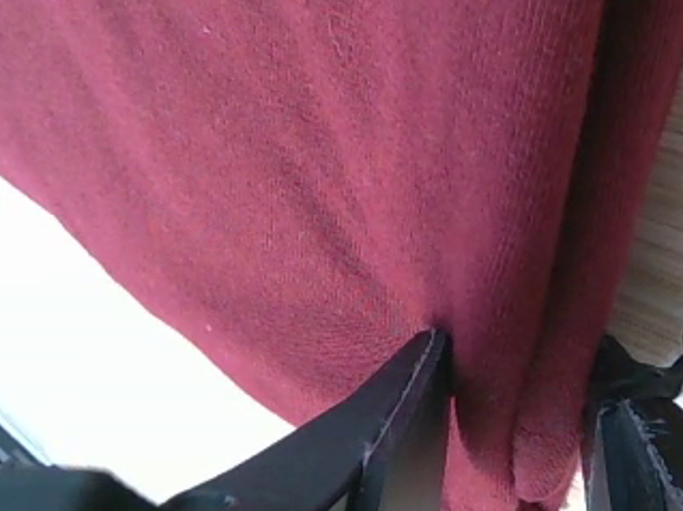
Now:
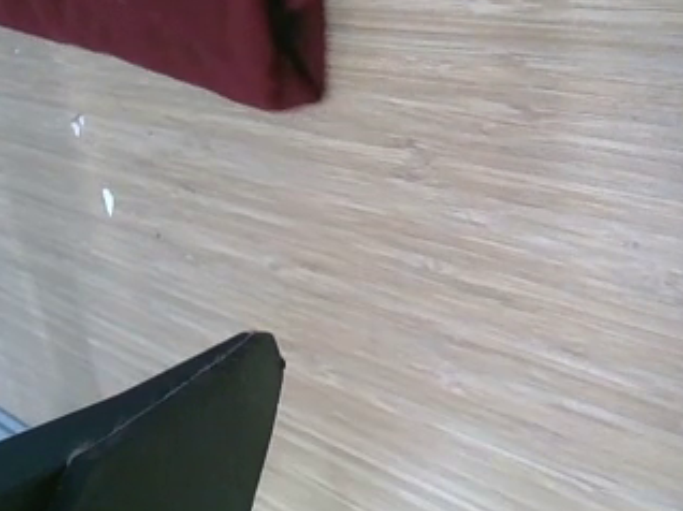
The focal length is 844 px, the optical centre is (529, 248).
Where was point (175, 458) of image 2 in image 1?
on the gripper
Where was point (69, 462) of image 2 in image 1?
on the gripper
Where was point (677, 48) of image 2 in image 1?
hidden
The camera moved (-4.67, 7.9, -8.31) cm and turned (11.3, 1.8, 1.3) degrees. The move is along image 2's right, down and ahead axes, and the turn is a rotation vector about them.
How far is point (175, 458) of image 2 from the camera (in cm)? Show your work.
In image 1: it moves with the camera, so can't triangulate
Depth by eye ≈ 10.6 cm
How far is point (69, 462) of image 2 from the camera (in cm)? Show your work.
In image 1: it moves with the camera, so can't triangulate
Depth by eye ≈ 8.4 cm
